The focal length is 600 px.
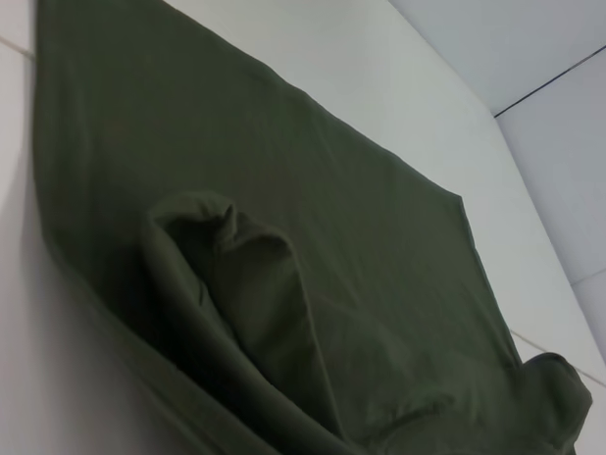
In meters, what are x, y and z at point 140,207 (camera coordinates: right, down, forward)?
(-0.080, -0.010, 0.296)

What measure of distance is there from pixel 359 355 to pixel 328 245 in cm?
8.4

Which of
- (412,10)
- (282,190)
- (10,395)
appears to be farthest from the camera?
(412,10)

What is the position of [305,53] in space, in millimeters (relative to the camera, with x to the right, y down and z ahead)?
(2, -166, 573)

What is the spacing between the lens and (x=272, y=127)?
444 millimetres

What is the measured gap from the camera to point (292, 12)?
0.600 meters

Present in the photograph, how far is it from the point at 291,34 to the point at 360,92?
111 millimetres

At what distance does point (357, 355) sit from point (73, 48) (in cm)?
24.0

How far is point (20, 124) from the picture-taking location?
0.268 m

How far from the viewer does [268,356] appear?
0.970 ft

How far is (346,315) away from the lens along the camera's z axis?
38.7 cm

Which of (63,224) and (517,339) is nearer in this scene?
(63,224)

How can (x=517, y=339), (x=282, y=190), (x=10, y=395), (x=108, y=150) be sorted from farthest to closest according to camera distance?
(x=517, y=339)
(x=282, y=190)
(x=108, y=150)
(x=10, y=395)

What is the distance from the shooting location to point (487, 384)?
505mm

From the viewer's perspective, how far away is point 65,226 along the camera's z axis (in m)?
0.255

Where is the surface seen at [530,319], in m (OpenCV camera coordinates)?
(0.269, 0.109, 0.718)

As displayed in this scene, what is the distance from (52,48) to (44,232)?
0.112 metres

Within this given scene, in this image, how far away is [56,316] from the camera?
0.763ft

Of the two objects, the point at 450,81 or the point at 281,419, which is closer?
the point at 281,419

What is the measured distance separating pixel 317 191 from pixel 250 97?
85 millimetres

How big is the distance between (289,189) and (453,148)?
47.1cm

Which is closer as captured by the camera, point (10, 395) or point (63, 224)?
point (10, 395)

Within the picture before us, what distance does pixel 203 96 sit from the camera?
0.391 metres
